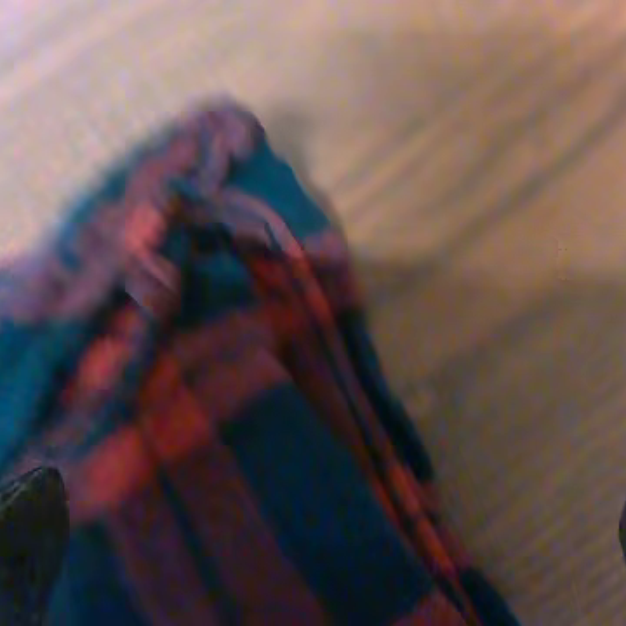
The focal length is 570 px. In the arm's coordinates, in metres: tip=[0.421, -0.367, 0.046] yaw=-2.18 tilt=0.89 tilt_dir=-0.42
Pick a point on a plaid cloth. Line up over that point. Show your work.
Plaid cloth: at (139, 433)
Where the gripper would land: (352, 521)
Offset right in the picture ≈ -0.046 m
Offset up in the picture ≈ 0.018 m
Picture right, in the arm's axes = (cos(yaw), sin(yaw)) = (cos(-2.18), sin(-2.18)) = (-0.572, -0.820)
Picture up, in the arm's axes = (-sin(yaw), cos(yaw)) = (0.820, -0.572)
Move = offset right × picture right + offset up × picture up = -0.046 × (-0.572, -0.820) + 0.018 × (0.820, -0.572) = (0.041, 0.027) m
Target = tip + move = (0.421, -0.367) + (0.041, 0.027) = (0.462, -0.340) m
Distance to move = √(0.041² + 0.027²) = 0.049 m
Lined up to begin with (within 0.02 m)? 0.049 ≥ 0.02, so no
